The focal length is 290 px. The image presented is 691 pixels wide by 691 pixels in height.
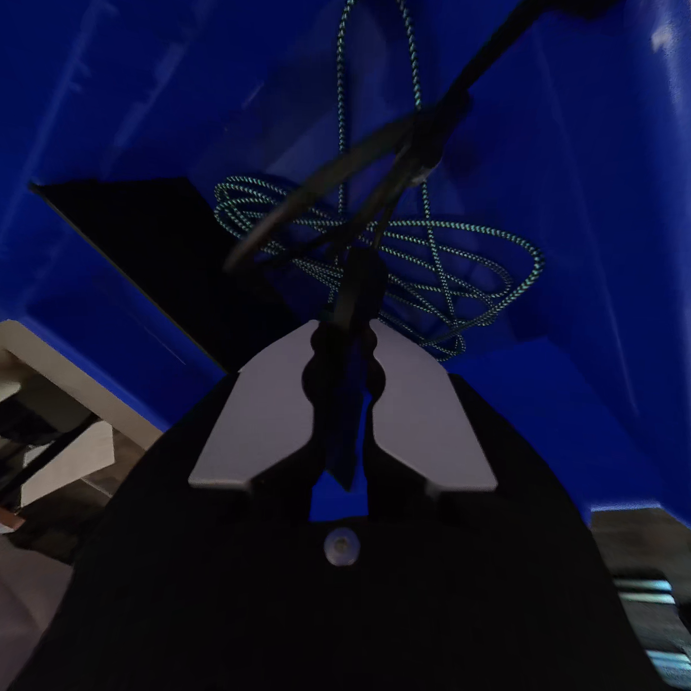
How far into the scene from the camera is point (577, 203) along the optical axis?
0.240 ft

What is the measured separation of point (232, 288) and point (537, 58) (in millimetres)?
144

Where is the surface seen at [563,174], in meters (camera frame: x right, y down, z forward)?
(0.055, -0.043, 0.073)

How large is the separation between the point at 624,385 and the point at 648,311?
0.044 metres

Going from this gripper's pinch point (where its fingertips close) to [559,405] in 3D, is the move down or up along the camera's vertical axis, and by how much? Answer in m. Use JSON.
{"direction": "down", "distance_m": 0.038}

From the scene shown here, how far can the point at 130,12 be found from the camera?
0.072 meters

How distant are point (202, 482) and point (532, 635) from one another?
62 millimetres

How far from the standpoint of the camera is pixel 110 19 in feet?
0.233

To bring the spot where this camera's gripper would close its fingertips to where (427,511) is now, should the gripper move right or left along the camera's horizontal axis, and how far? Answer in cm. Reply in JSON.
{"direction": "right", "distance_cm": 1.7}

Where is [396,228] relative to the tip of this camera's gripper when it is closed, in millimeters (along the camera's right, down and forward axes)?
(27, -52, 10)

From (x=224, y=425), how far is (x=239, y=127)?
5.67 inches

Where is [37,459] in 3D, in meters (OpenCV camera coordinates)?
(-1.341, 0.497, 1.264)

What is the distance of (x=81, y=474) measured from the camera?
1309mm

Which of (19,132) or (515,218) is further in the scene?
(515,218)

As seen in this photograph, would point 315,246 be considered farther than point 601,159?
Yes

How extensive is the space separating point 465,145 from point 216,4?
0.323 ft

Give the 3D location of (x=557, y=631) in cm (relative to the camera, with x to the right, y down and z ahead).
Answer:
(3.0, 4.0, 4.1)

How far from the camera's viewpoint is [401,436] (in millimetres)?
73

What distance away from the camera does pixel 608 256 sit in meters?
0.072

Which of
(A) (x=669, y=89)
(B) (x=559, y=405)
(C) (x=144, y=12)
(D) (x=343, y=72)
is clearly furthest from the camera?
(B) (x=559, y=405)

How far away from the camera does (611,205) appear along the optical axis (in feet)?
0.200

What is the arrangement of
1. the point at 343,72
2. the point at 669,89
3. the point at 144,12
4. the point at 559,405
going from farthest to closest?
the point at 559,405 > the point at 343,72 > the point at 144,12 > the point at 669,89

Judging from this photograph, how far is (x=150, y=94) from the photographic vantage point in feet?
0.321

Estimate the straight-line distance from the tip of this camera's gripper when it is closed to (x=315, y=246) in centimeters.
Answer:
4.4

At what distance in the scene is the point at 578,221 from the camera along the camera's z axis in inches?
3.03

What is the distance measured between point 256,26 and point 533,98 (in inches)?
3.70

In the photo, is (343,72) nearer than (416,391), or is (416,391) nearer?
(416,391)
